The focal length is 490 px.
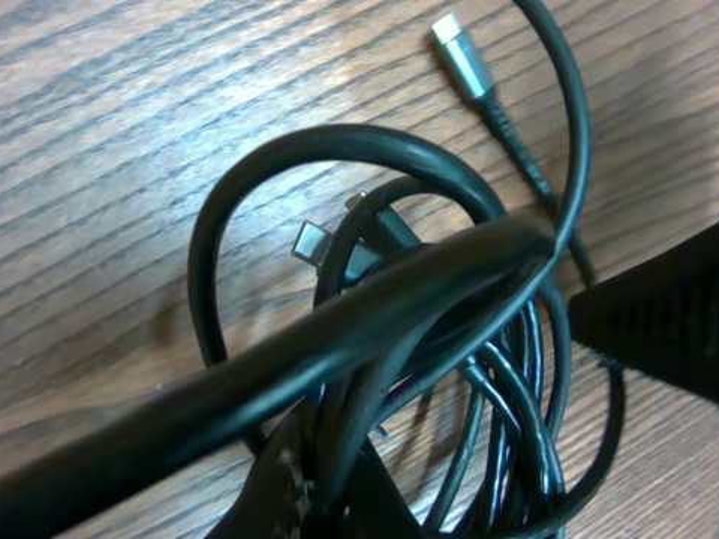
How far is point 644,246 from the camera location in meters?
0.196

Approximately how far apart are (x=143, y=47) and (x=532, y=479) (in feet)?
0.537

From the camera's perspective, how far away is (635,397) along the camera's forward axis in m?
0.192

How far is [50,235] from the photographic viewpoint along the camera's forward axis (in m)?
0.127

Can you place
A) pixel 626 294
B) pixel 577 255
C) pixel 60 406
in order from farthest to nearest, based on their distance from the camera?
pixel 577 255
pixel 626 294
pixel 60 406

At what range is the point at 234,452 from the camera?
0.142 metres

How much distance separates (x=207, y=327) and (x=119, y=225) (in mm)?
38

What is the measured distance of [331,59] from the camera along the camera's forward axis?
0.155 m

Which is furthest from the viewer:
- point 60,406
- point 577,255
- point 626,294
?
point 577,255

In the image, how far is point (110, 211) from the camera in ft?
0.434

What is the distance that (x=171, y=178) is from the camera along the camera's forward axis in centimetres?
13.8

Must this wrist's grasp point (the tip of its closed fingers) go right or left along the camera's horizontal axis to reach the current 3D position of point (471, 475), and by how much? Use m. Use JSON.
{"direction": "right", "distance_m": 0.044}

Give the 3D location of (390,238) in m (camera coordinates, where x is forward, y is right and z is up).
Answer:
(0.106, 0.006, 0.007)

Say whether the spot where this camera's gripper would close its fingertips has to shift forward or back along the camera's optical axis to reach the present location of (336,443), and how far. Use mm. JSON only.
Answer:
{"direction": "back", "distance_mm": 19}

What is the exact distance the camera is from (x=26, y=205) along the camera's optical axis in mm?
125

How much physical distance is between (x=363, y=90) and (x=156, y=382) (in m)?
0.110

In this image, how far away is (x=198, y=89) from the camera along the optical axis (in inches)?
5.55

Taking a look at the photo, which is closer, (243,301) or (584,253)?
(243,301)

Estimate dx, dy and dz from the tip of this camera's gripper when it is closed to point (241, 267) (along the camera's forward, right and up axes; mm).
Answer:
(49, -29, 35)

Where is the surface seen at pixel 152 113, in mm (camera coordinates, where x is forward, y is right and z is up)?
(137, -60, 45)

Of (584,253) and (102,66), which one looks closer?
(102,66)

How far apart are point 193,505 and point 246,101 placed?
0.120m

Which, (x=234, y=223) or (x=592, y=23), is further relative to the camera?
(x=592, y=23)

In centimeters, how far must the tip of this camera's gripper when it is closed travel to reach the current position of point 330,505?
2.6

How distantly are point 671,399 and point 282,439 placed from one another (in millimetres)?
182

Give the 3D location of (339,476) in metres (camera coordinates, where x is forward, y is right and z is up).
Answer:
(0.071, -0.003, -0.030)

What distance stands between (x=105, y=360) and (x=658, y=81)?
8.87 inches
